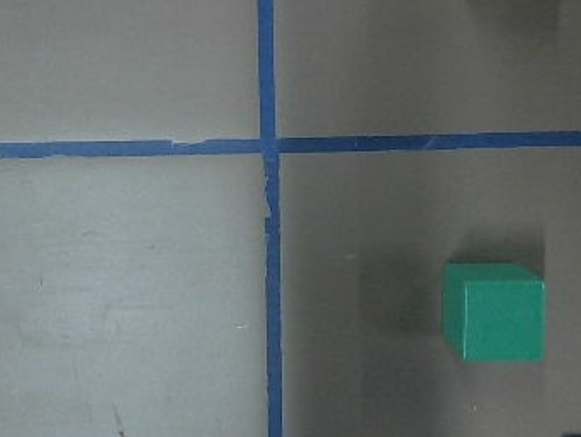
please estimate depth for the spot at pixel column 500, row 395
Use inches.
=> roughly 21.3 inches
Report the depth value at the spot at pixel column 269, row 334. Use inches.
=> roughly 20.6 inches
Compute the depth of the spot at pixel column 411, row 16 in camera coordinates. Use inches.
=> roughly 19.5 inches
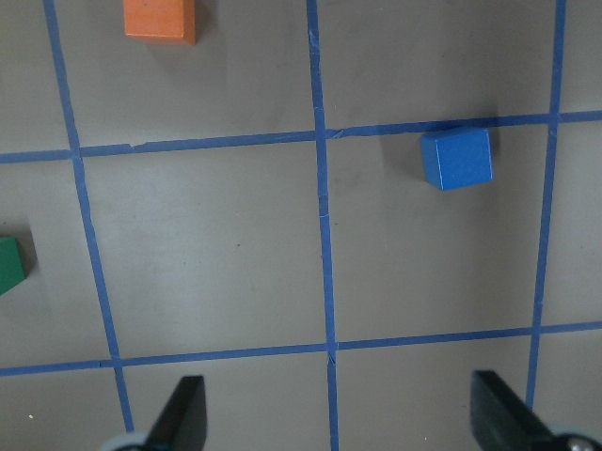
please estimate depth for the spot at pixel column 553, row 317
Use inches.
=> roughly 19.6 inches
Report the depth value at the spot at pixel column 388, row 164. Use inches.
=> roughly 17.6 inches
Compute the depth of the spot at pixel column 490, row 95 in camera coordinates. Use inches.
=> roughly 17.0 inches
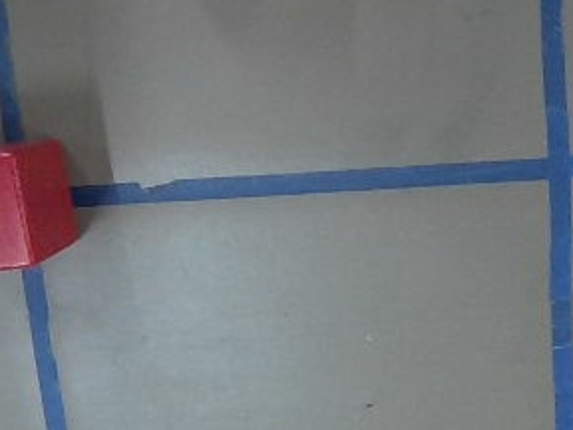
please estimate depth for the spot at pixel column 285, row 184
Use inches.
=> roughly 16.6 inches
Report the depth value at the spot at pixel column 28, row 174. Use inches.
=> roughly 15.7 inches
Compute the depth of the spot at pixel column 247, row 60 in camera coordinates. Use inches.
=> roughly 16.3 inches
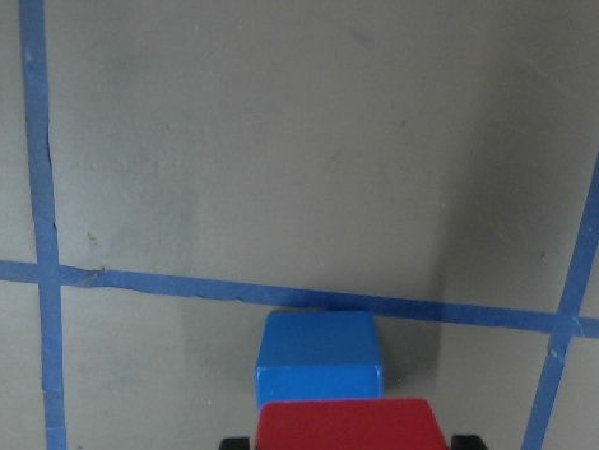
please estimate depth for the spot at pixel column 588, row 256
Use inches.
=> roughly 10.1 inches
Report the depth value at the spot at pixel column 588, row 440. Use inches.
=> roughly 11.2 inches
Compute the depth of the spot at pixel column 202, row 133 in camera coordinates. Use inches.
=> roughly 9.8 inches
